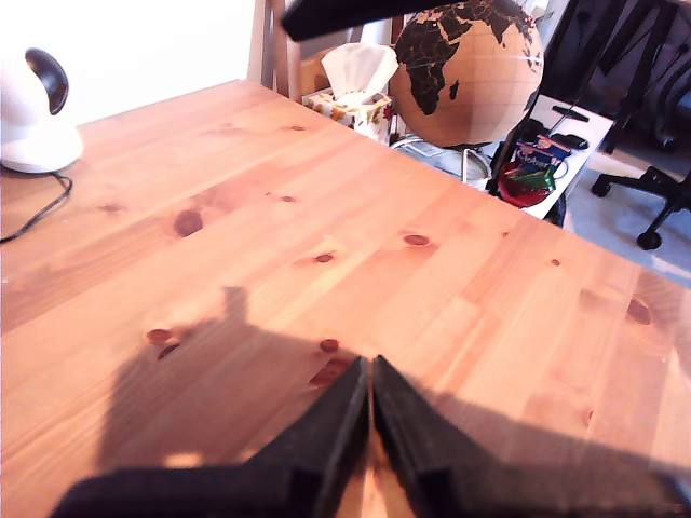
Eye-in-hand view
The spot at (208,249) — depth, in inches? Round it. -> 18 in
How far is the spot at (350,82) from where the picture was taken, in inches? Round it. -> 33 in
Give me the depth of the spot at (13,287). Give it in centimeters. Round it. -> 38 cm
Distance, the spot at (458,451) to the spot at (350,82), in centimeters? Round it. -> 83 cm
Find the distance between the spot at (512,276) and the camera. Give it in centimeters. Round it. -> 51 cm
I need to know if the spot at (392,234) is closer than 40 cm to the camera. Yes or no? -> No
